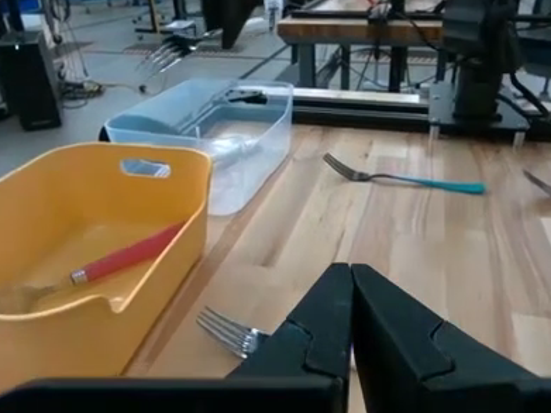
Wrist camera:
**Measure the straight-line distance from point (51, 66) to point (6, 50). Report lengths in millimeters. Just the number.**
283

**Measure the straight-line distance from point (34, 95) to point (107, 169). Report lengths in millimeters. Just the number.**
3306

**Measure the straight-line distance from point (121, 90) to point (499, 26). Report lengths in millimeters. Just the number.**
3961

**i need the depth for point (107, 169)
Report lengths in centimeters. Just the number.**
40.8

